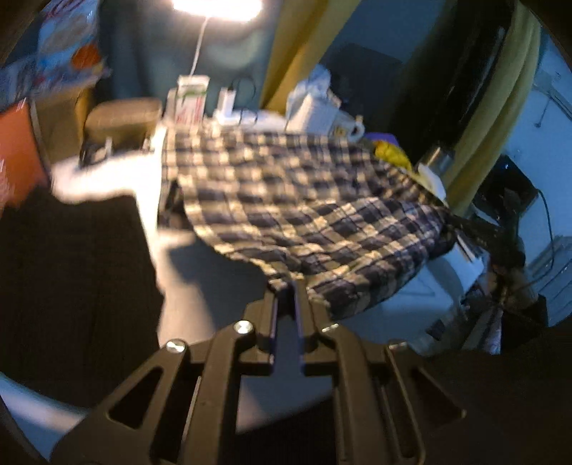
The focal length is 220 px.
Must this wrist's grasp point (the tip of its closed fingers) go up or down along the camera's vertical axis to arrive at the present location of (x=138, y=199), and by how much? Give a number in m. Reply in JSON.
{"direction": "up", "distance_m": 0.080}

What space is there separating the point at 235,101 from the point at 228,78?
0.071 m

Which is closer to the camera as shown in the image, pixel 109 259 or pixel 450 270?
pixel 109 259

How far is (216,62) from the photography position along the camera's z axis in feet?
1.195

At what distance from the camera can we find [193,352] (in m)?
0.068

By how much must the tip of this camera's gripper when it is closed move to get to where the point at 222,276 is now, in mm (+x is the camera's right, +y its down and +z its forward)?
(-70, 17, 109)

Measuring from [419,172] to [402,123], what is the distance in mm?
736

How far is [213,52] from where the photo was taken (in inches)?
13.31

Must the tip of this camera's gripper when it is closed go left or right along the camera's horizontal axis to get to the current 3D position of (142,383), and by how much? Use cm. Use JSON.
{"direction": "left", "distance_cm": 4.6}

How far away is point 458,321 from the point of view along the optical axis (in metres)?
1.329

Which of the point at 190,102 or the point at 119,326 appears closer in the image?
the point at 119,326

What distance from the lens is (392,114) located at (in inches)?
40.56

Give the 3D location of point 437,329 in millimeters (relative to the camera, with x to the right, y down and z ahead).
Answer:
(1115, 717, 1200)

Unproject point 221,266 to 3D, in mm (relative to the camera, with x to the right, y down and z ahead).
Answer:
(-73, 41, 247)

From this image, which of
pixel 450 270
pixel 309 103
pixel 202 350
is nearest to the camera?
pixel 202 350

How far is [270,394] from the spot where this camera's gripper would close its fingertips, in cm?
13.1

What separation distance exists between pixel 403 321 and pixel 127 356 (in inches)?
13.80

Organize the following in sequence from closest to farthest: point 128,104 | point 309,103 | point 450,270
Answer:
1. point 128,104
2. point 450,270
3. point 309,103

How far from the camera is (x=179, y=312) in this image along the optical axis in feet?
0.638

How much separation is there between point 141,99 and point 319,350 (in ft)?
1.941

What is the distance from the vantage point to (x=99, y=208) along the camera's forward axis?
0.648ft

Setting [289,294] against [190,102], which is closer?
[289,294]

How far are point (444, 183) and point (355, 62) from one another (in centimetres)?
72.6

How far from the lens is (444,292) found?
1.118 feet

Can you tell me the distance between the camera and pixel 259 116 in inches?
20.21

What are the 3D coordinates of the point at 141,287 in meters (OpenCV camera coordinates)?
(-0.147, 0.058, 0.185)

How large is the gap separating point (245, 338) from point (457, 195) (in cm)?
116.4
